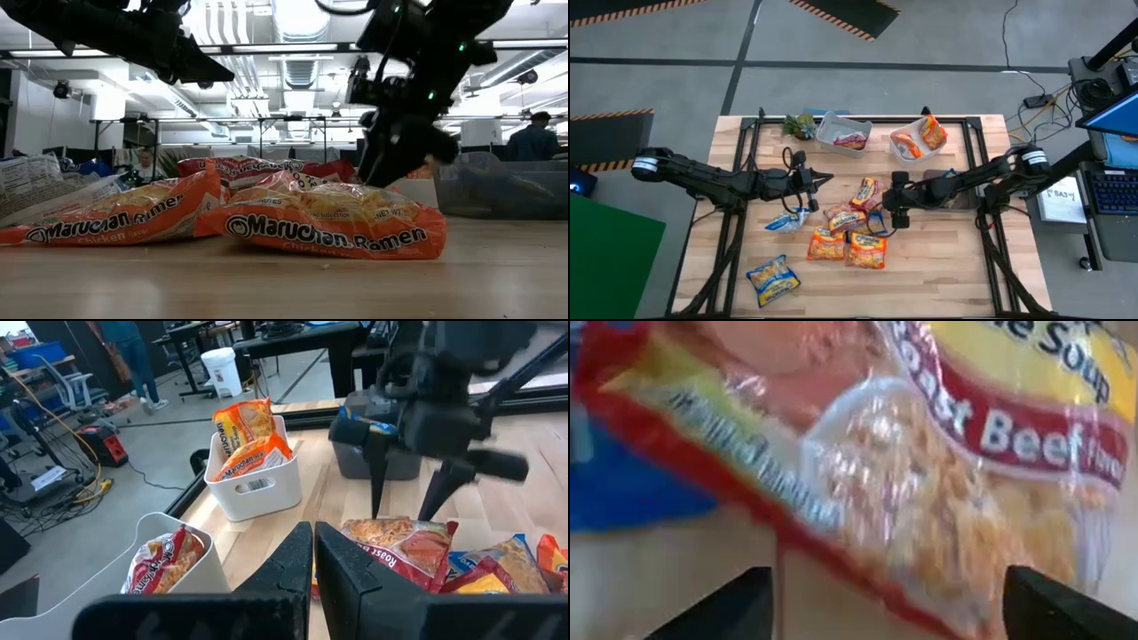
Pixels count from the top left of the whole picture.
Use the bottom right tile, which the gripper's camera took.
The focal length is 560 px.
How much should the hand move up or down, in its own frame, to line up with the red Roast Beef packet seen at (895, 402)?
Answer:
up 3.6 cm
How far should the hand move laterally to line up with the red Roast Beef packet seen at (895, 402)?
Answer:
left 0.2 cm
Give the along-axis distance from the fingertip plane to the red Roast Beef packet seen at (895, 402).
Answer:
approx. 1.4 cm
